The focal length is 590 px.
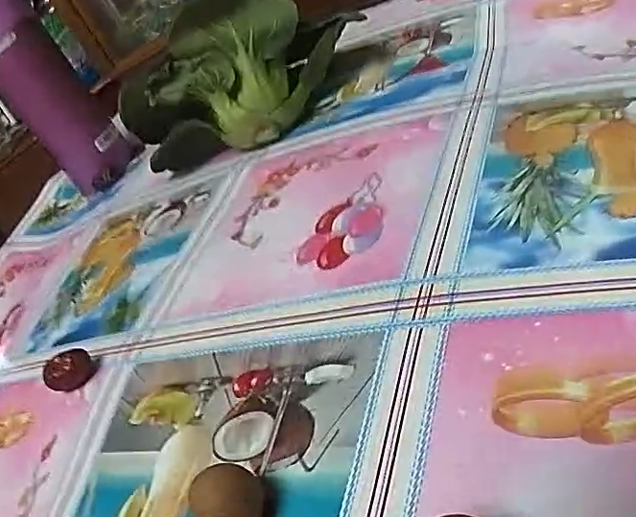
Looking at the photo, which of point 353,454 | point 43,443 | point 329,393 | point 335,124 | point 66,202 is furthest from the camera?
point 66,202

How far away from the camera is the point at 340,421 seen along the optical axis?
172 mm

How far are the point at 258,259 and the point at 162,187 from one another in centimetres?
17.4

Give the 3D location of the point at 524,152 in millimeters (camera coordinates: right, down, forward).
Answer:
(83, -47, 235)

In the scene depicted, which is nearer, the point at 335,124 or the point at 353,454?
the point at 353,454

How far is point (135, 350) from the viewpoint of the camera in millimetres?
262

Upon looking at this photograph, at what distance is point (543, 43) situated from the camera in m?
0.316

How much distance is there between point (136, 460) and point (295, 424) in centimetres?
7.1

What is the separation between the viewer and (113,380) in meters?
0.253

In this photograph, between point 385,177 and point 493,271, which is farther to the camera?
point 385,177

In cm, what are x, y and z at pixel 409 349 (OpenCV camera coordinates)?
(2.8, 2.8, 17.9)

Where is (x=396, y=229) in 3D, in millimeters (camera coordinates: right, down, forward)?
(30, -12, 231)

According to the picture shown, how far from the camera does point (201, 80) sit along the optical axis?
1.113 ft

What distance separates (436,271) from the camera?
0.201 meters

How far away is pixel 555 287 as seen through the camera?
0.561 feet

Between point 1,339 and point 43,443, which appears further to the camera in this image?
point 1,339

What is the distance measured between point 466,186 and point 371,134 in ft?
0.296

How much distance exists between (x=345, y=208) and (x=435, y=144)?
0.053 m

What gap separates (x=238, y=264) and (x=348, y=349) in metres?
0.097

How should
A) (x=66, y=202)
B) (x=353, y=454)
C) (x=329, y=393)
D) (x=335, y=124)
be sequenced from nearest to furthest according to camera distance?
(x=353, y=454), (x=329, y=393), (x=335, y=124), (x=66, y=202)

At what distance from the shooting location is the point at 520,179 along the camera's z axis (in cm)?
22.1

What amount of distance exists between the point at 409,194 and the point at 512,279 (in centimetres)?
7.7

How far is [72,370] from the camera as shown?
0.852 ft
